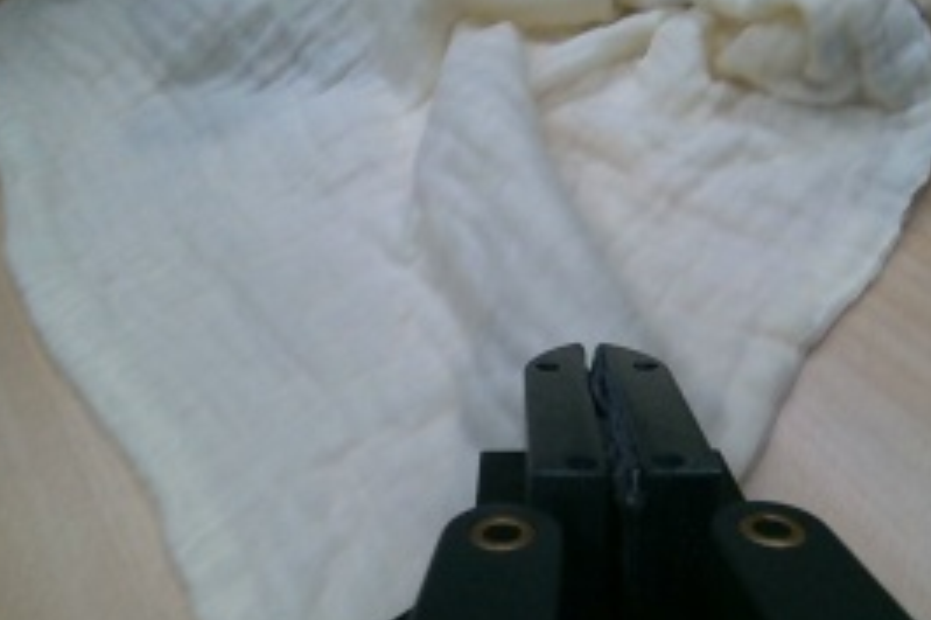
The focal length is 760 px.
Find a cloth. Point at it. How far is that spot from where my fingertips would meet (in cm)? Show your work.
Where the fingertips would meet: at (584, 397), depth ≈ 11.2 cm
Cloth: at (393, 159), depth ≈ 20.1 cm
Forward = object depth − fingertip depth = 20.1 − 11.2 = 8.9 cm
Right of the fingertips ≈ -4.3 cm
Down from the fingertips ≈ -5.8 cm
Straight-line distance = √(forward² + right² + down²) = √(8.9² + (-4.3)² + (-5.8)²) = 11.5 cm
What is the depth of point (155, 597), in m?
0.147
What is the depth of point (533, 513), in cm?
7.2
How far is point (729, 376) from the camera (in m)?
0.158
